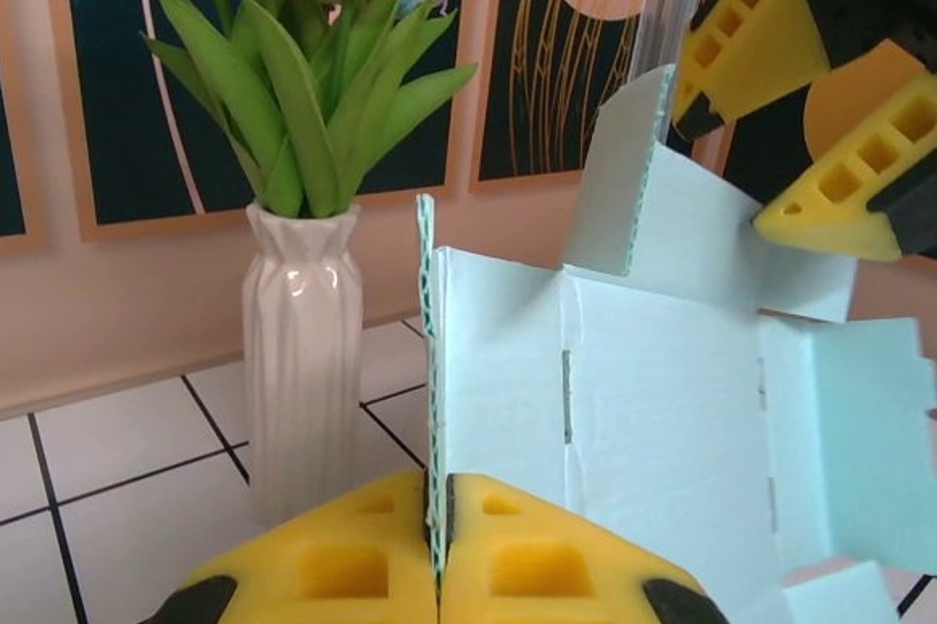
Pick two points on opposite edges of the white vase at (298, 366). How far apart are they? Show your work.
Actual size ≈ 5.6 cm
Opposite edges: (245, 366), (360, 366)
Size in the image = 360 - 245 = 115 px
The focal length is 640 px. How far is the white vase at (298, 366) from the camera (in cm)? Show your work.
Depth = focal length * actual size / size in the image = 640 * 5.6 / 115 = 31.2 cm
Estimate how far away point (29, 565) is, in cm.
31.7
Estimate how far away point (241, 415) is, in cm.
44.3
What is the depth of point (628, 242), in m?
0.111
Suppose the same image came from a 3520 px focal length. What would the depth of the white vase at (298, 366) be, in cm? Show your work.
Depth = focal length * actual size / size in the image = 3520 * 5.6 / 115 = 171.4 cm
